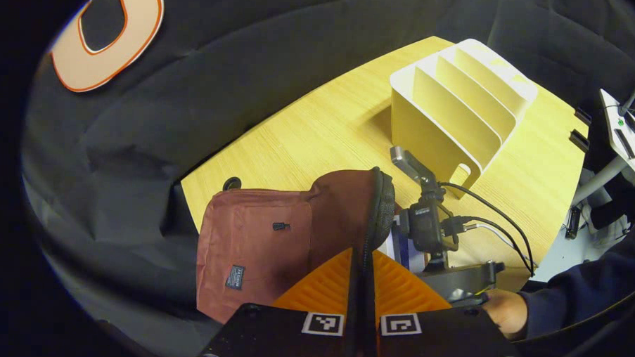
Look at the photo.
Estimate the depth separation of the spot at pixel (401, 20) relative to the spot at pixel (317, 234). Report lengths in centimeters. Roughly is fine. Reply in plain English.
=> Estimated 11cm.
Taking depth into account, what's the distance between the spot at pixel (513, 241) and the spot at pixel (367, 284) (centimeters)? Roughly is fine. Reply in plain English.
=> 42cm or so.
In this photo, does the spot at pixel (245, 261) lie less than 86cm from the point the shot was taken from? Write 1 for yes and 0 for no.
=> 1
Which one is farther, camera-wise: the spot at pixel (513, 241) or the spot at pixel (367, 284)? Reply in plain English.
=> The spot at pixel (513, 241), it's more distant.
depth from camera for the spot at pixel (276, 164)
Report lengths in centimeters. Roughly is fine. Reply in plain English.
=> The spot at pixel (276, 164) sits about 54cm away.
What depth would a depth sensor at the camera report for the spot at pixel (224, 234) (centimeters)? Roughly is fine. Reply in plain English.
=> Depth: 38cm.
